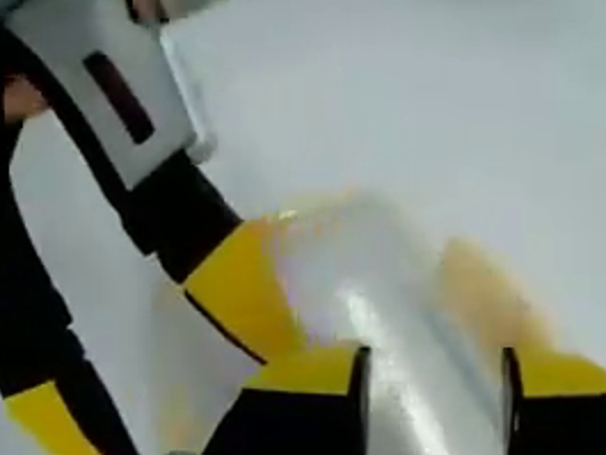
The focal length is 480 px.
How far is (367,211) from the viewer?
0.279m

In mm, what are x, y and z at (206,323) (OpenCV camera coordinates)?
(-55, 54, 265)

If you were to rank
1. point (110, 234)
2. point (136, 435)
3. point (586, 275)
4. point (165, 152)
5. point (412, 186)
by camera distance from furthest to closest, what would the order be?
point (110, 234) → point (412, 186) → point (136, 435) → point (586, 275) → point (165, 152)

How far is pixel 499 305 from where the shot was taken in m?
0.217

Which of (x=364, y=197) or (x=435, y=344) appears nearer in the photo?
(x=435, y=344)

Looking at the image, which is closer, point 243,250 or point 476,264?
point 243,250

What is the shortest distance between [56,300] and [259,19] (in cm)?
43.9

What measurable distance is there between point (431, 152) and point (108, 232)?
23.6 centimetres

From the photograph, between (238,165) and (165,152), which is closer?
(165,152)

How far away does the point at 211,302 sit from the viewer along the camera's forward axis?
0.366 feet

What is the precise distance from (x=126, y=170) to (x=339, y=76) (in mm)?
297

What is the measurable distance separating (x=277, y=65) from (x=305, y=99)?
2.66 inches

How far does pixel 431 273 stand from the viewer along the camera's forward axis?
9.51 inches

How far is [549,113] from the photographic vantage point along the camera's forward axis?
0.925 ft

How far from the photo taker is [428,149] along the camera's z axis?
0.295 metres

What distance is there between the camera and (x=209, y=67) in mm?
451

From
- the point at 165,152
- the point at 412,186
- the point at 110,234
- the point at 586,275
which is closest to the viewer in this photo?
the point at 165,152

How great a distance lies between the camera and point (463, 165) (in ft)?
0.912

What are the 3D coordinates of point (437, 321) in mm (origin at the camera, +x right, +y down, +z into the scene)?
(62, 46, 224)

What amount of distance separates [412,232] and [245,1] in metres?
0.412

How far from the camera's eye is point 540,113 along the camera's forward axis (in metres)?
0.285

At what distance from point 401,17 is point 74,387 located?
0.408 metres

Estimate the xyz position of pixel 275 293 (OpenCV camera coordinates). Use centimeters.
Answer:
(-0.7, 1.6, 11.4)
